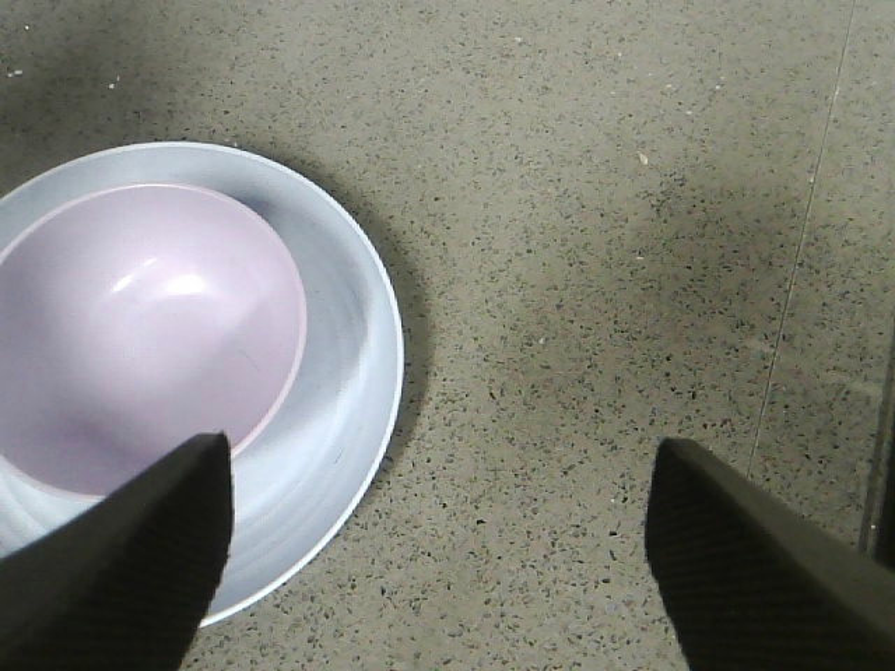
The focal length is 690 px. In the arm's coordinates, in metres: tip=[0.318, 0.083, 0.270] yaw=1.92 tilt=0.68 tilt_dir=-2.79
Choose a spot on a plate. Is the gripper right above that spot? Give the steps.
Plate: pixel (305, 471)
Going straight down, the gripper lands at: (439, 517)
Error right in the picture ≈ -0.061 m
Error up in the picture ≈ 0.019 m
Picture right, in the arm's axes = (cos(yaw), sin(yaw)) = (cos(1.92), sin(1.92)) = (-0.342, 0.940)
Picture up, in the arm's axes = (-sin(yaw), cos(yaw)) = (-0.940, -0.342)
Move = error right × picture right + error up × picture up = -0.061 × (-0.342, 0.940) + 0.019 × (-0.940, -0.342) = (0.003, -0.064) m
Target = tip + move = (0.318, 0.083) + (0.003, -0.064) = (0.321, 0.019) m
Length of the move = √(0.003² + (-0.064)²) = 0.064 m
Lined up (within 0.02 m)? 0.064 ≥ 0.02, so no
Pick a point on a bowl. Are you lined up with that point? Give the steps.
Bowl: pixel (154, 322)
Going straight down, the gripper lands at: (439, 517)
Error right in the picture ≈ -0.137 m
Error up in the picture ≈ 0.088 m
Picture right, in the arm's axes = (cos(yaw), sin(yaw)) = (cos(1.92), sin(1.92)) = (-0.342, 0.940)
Picture up, in the arm's axes = (-sin(yaw), cos(yaw)) = (-0.940, -0.342)
Move = error right × picture right + error up × picture up = -0.137 × (-0.342, 0.940) + 0.088 × (-0.940, -0.342) = (-0.036, -0.159) m
Target = tip + move = (0.318, 0.083) + (-0.036, -0.159) = (0.282, -0.076) m
Length of the move = √((-0.036)² + (-0.159)²) = 0.163 m
Lined up (within 0.02 m)? 0.163 ≥ 0.02, so no
